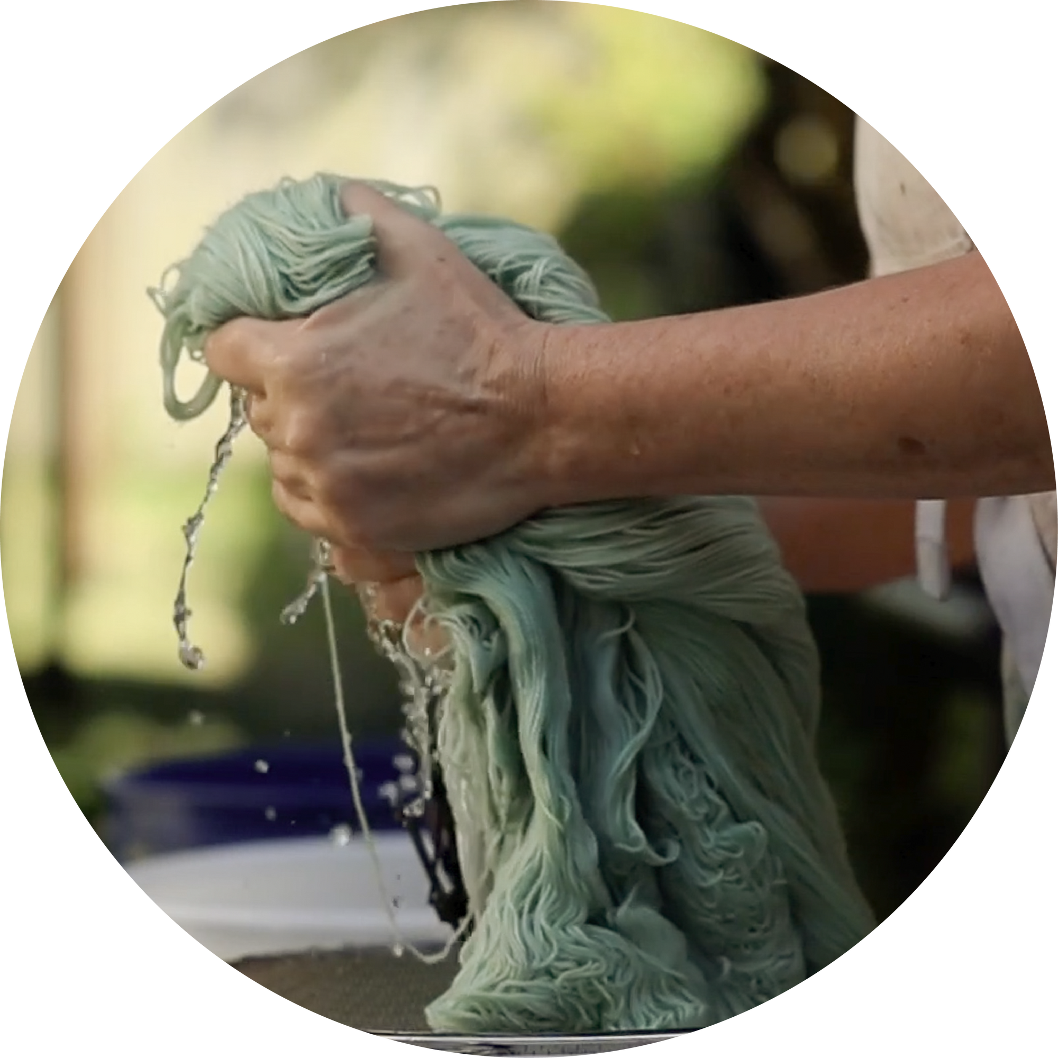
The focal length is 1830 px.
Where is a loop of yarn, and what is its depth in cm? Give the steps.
Position in the image: (587, 696)
Opposite edges: (320, 175), (752, 1007)
Apparent size = sqrt((752 - 320)^2 + (1007 - 175)^2) = 937 px
Real size: about 31.0 cm
Distance = focal length * real size / apparent size = 1830 * 31.0 / 937 = 60.5 cm
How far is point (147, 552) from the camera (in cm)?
73.2
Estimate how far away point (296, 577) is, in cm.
71.7
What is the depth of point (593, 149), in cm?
70.4
